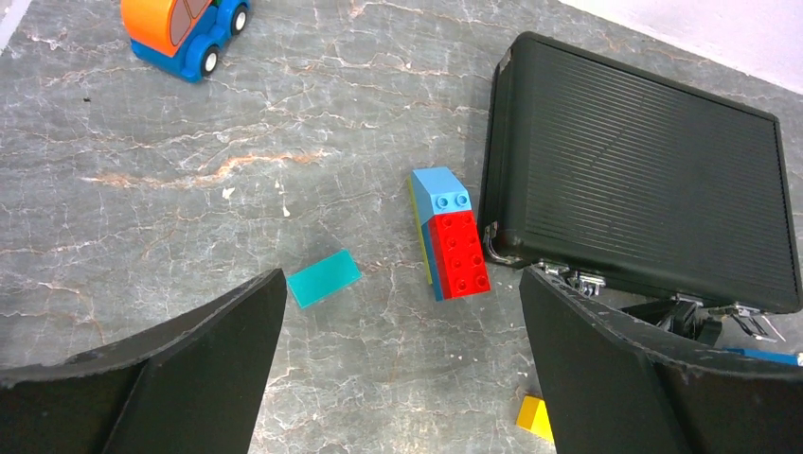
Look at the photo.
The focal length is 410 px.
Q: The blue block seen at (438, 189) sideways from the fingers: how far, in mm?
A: Right: 27 mm.
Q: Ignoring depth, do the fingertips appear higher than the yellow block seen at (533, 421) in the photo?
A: Yes.
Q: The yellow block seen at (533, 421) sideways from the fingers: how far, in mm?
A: Right: 100 mm.
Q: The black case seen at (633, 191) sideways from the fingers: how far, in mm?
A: Right: 193 mm.
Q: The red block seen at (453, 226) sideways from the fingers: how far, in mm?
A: Right: 37 mm.
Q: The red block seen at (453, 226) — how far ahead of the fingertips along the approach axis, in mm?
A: 119 mm.
